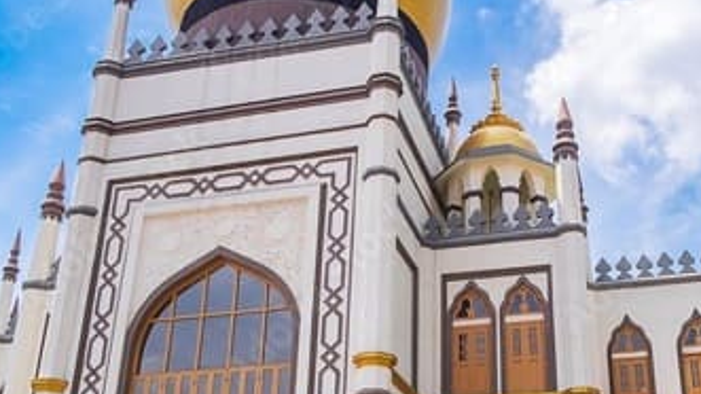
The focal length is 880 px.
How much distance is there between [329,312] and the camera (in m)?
13.2

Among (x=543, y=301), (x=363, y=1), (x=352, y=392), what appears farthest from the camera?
(x=363, y=1)

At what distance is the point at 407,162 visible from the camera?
1554 cm

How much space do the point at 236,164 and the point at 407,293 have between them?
140 inches

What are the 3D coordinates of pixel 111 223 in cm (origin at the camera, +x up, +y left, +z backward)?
(-49, 389, -1547)

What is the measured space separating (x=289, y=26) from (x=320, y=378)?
6.60 meters

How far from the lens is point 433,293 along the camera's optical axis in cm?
1538

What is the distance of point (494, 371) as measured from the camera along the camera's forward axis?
1445 centimetres

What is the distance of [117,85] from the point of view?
16.7 m

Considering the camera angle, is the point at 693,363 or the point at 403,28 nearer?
the point at 693,363

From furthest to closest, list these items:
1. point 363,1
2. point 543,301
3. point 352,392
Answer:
point 363,1
point 543,301
point 352,392

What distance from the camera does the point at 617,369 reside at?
47.8 feet

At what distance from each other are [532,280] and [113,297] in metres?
6.89

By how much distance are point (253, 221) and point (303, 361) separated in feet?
9.14

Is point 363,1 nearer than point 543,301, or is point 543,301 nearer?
point 543,301

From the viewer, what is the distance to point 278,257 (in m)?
14.1

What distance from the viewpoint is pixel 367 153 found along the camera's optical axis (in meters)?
14.1

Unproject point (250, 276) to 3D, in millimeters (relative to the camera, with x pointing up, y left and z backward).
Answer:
(-1282, 1533, -14278)

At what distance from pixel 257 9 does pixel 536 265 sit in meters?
7.32

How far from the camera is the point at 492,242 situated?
50.9 ft

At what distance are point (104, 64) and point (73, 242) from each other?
345 centimetres

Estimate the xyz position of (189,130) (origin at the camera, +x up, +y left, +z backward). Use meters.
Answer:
(1.09, 2.66, -15.83)

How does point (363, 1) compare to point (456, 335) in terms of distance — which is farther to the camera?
point (363, 1)
